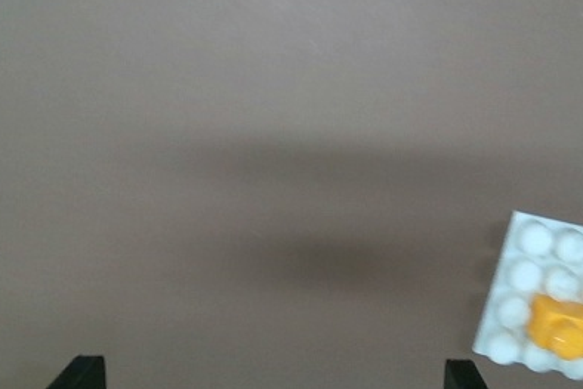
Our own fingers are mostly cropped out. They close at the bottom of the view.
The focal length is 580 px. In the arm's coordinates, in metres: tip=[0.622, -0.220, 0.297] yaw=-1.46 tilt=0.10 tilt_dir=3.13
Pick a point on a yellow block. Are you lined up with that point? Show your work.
Yellow block: at (577, 332)
Where the gripper would land: (305, 161)
Gap right in the picture ~ 0.204 m
Gap up in the picture ~ -0.125 m
Picture right, in the arm's axes = (cos(yaw), sin(yaw)) = (cos(-1.46), sin(-1.46)) = (0.111, -0.994)
Picture up, in the arm's axes = (-sin(yaw), cos(yaw)) = (0.994, 0.111)
Move = gap right * picture right + gap up * picture up = 0.204 * (0.111, -0.994) + (-0.125) * (0.994, 0.111) = (-0.102, -0.217) m
New position = tip + move = (0.622, -0.220) + (-0.102, -0.217) = (0.520, -0.437) m
Length of the move = sqrt((-0.102)**2 + (-0.217)**2) = 0.240 m
Lined up (within 0.02 m)? 0.240 >= 0.02, so no
